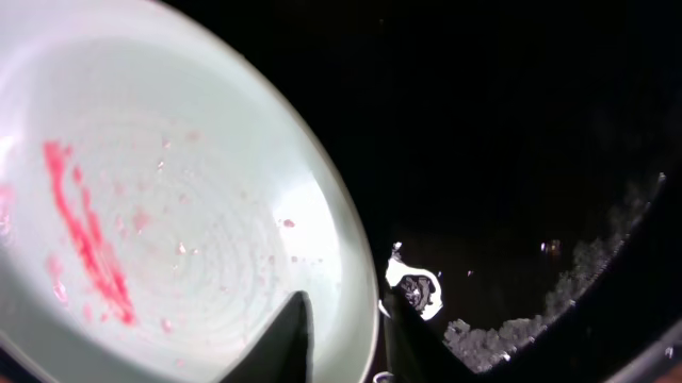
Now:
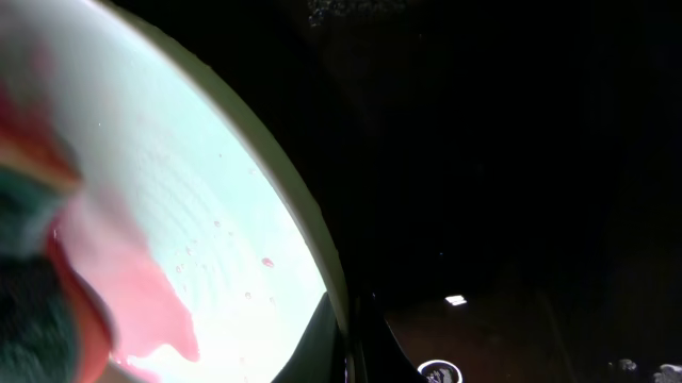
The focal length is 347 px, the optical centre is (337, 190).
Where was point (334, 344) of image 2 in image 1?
on the gripper
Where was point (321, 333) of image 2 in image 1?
on the gripper
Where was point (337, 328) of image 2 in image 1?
on the gripper
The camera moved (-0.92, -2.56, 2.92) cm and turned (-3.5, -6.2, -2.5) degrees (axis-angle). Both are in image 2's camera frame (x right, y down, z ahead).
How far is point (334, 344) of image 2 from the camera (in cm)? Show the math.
Match in image 1: it moves with the camera, so can't triangulate
Estimated depth: about 6.6 cm
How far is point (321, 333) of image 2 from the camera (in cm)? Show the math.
Match in image 1: it moves with the camera, so can't triangulate
Estimated depth: about 6.9 cm
